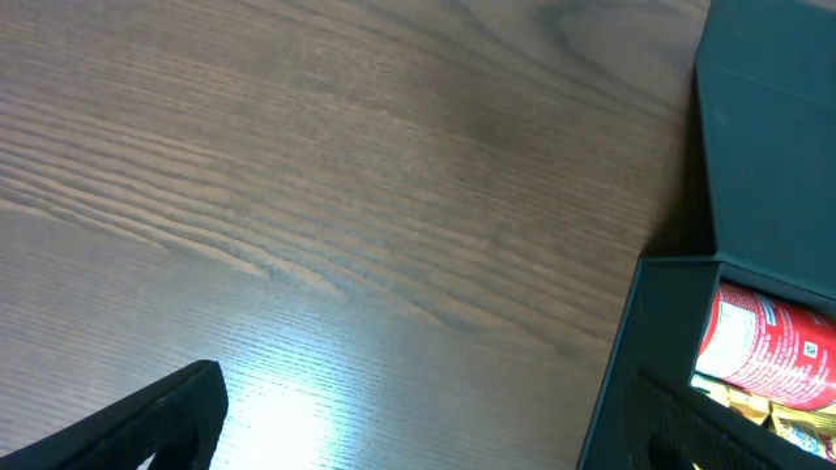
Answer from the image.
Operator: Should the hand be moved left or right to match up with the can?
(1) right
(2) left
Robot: 1
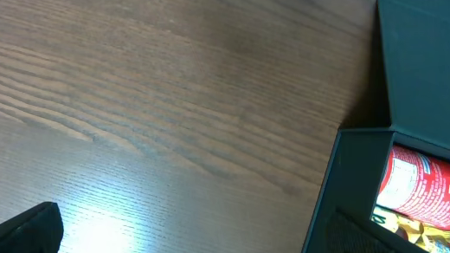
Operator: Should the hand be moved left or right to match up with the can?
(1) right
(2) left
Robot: 1
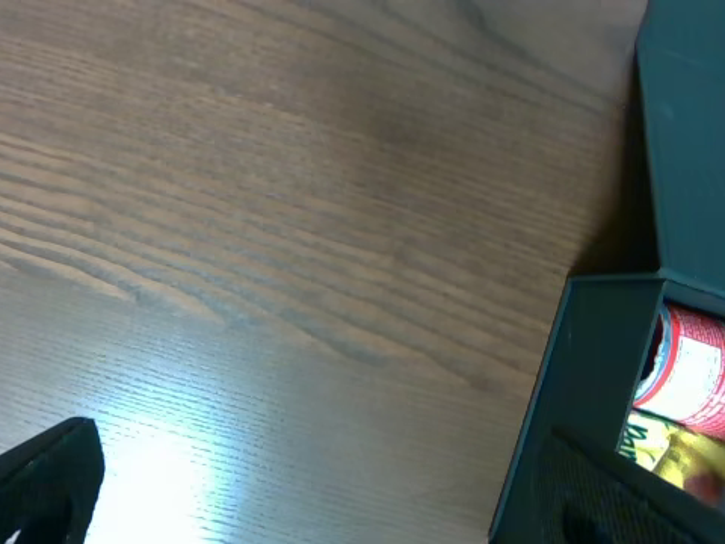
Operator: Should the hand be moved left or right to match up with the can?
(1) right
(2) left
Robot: 1
